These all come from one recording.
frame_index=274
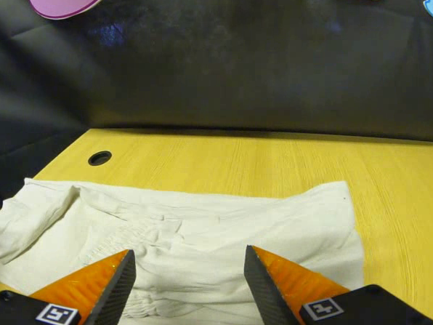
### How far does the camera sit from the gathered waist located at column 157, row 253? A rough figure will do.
about 228 millimeters

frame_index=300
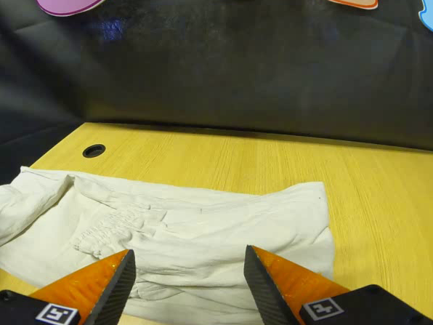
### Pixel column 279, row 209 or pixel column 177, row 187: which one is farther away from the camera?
pixel column 177, row 187

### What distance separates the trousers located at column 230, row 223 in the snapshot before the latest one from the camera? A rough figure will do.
about 267 millimeters

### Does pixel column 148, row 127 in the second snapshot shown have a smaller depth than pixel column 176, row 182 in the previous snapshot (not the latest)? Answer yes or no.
no

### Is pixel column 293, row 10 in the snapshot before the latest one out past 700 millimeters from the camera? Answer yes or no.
no

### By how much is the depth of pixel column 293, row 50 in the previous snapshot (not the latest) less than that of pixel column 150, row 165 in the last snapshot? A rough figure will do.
93 millimeters

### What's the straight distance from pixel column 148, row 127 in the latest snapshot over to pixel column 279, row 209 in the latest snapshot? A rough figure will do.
about 414 millimeters

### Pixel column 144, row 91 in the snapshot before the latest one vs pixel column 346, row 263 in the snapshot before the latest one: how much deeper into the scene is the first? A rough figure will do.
about 237 millimeters

